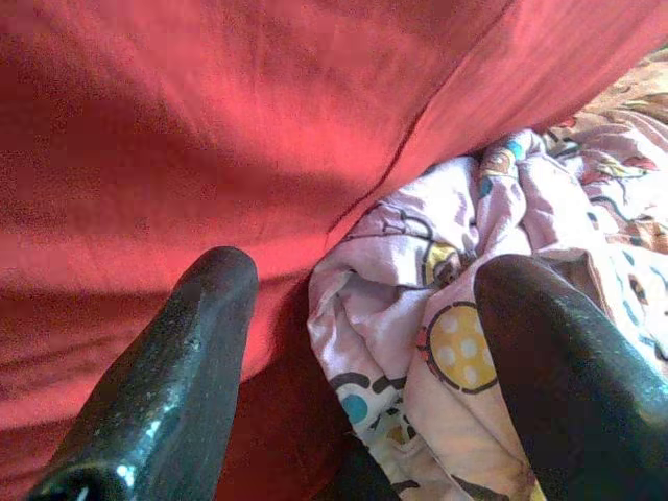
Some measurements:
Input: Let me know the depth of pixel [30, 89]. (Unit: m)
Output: 0.076m
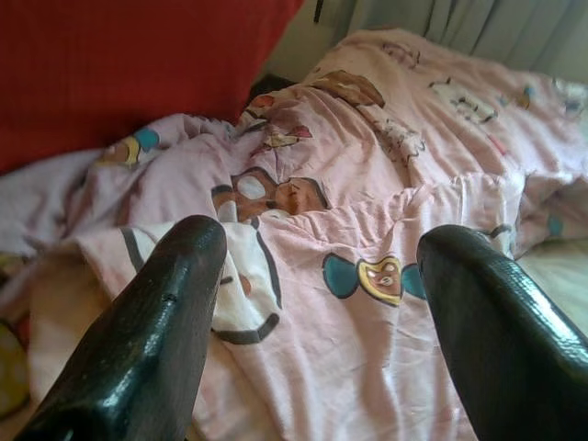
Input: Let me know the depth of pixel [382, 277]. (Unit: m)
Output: 0.423m
